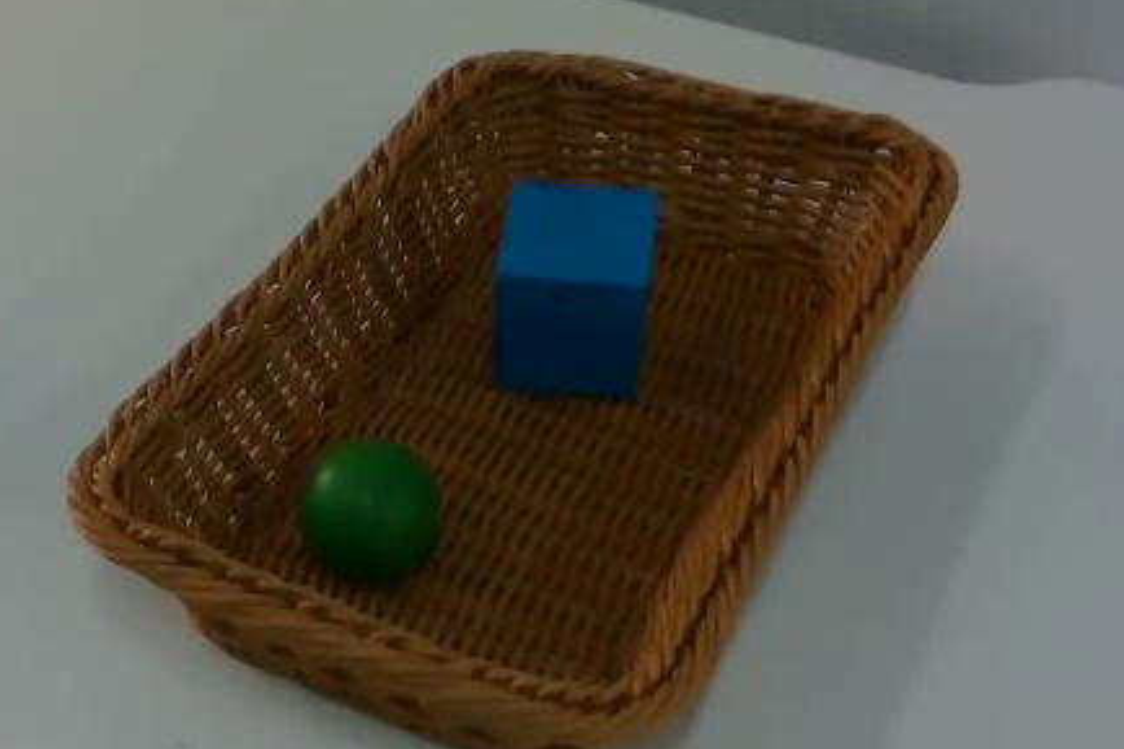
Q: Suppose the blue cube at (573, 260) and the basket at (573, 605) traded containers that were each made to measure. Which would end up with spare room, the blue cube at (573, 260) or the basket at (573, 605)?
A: the blue cube
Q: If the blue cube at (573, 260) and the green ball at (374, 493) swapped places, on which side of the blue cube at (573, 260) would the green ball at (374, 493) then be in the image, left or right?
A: right
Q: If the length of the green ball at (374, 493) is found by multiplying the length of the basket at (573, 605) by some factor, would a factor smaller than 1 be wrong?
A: no
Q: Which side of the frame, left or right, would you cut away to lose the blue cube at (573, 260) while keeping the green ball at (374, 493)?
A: right
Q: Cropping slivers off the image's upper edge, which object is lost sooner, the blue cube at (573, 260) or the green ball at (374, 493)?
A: the blue cube
